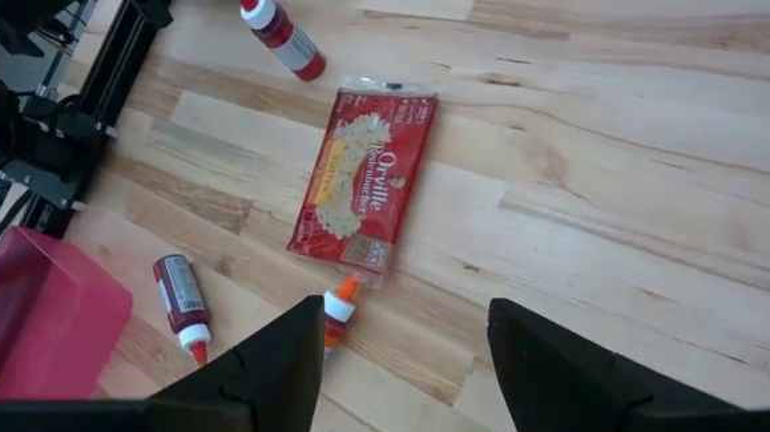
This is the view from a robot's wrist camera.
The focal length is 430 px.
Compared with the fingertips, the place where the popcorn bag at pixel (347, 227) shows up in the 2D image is higher.
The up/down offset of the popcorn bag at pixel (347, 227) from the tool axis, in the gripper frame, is 65 mm down.
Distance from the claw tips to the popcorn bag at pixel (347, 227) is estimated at 269 mm.
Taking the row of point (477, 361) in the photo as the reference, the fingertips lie above it.
